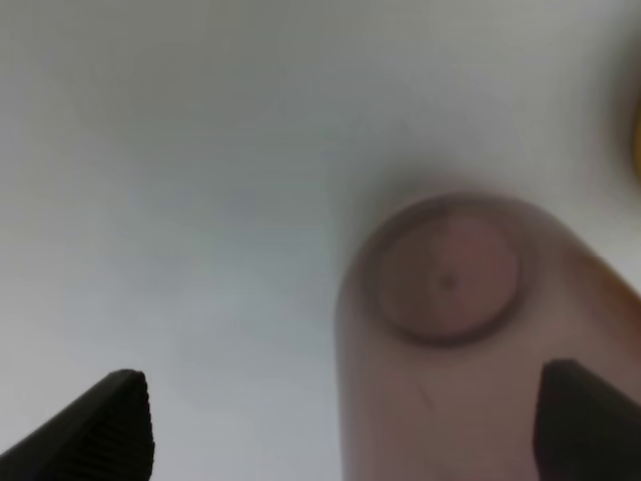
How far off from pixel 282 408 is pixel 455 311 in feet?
0.192

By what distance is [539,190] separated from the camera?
0.503 feet

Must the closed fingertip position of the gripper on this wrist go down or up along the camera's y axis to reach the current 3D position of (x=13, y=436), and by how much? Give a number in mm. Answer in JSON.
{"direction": "down", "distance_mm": 26}

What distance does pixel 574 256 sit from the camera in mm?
163

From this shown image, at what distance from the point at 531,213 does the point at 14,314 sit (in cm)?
13.6

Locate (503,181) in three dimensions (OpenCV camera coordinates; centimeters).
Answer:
(4.4, -1.5, 15.1)

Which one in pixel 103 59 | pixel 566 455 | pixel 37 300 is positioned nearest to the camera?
pixel 566 455

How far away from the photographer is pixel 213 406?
0.179 meters

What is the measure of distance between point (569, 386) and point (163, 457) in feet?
0.420

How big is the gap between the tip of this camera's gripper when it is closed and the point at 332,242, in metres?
0.044

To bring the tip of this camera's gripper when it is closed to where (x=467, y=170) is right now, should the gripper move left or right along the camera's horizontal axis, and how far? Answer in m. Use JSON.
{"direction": "right", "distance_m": 0.031}

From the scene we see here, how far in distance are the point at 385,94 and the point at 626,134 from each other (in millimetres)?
60

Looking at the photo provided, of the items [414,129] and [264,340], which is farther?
[264,340]

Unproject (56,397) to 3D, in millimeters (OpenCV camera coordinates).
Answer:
(-76, 43, 173)

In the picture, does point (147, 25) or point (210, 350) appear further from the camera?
point (210, 350)

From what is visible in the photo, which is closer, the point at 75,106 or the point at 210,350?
the point at 75,106

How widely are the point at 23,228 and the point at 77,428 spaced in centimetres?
7.0

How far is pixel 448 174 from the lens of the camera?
5.88 inches

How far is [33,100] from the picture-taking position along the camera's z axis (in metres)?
0.134

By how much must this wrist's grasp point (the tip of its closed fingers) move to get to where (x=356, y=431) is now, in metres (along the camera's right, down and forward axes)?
(0.005, 0.027, 0.062)

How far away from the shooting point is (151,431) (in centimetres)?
12.3

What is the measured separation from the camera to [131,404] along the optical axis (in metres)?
0.111

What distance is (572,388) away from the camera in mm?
107

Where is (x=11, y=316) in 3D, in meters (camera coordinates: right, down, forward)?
(-0.082, 0.019, 0.159)

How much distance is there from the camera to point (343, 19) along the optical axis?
0.428 feet

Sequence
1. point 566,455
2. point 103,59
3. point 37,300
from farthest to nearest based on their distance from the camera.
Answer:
1. point 37,300
2. point 103,59
3. point 566,455

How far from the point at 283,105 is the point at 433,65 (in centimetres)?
3.5
